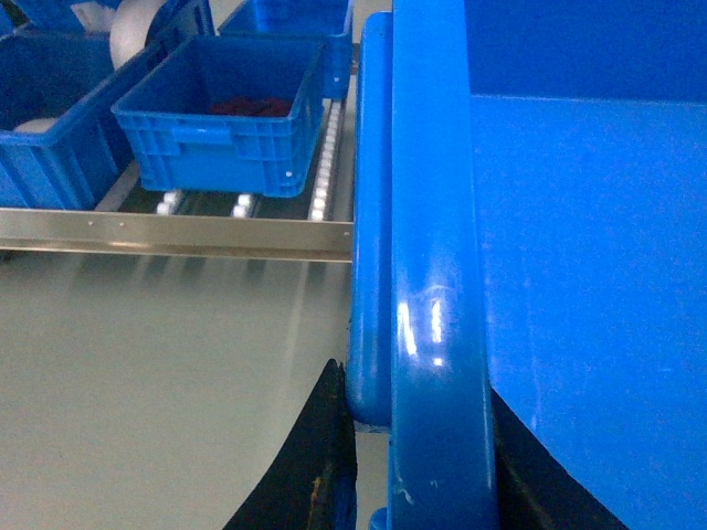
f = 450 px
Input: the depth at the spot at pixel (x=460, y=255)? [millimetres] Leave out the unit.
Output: 77
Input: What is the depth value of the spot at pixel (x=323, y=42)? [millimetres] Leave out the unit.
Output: 1029
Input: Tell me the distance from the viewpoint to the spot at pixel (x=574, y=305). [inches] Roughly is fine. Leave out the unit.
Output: 9
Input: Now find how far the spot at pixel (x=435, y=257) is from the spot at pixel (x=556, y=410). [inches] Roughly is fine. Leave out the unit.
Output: 7
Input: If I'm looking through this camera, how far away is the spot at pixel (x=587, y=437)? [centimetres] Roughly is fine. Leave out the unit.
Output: 20
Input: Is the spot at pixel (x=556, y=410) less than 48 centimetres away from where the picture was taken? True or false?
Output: true
